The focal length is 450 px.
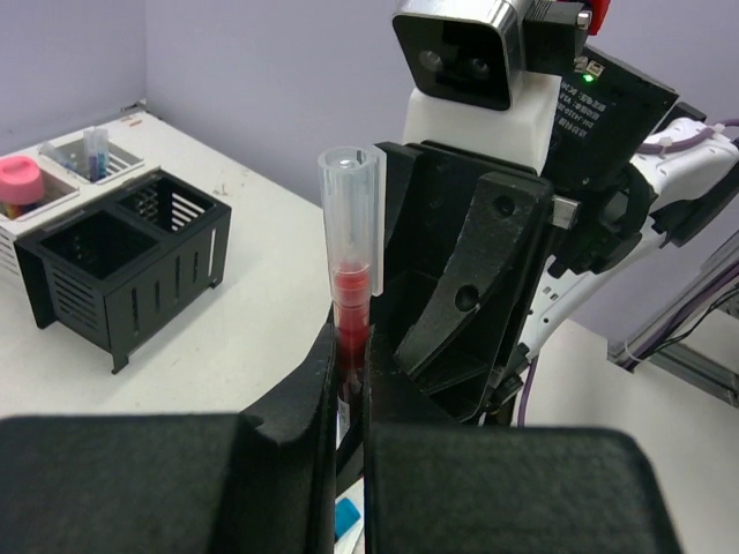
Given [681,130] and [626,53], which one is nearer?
[681,130]

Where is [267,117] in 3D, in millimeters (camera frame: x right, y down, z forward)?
(-200, -299, 821)

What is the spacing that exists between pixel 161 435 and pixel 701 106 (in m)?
0.72

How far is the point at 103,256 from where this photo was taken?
50.4cm

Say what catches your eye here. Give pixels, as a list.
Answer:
- mesh organizer [116,248]
- clear-capped red pen [350,219]

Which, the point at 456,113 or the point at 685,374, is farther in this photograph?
the point at 685,374

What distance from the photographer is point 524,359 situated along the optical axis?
1.560 feet

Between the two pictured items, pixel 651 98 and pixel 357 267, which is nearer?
pixel 357 267

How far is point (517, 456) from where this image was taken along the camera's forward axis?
32 millimetres

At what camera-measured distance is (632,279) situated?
71.6cm

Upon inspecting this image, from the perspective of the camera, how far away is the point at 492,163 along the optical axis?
0.551 feet

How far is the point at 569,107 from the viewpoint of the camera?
0.20 m

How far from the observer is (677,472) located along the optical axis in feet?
2.06

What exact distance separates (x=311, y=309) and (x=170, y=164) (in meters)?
0.38

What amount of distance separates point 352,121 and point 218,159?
0.26 meters

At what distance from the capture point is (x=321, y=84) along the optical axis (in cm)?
74.8

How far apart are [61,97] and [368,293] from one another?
87.0 centimetres

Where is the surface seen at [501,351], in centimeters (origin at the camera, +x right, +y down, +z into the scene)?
(5.3, 3.0, 19.1)
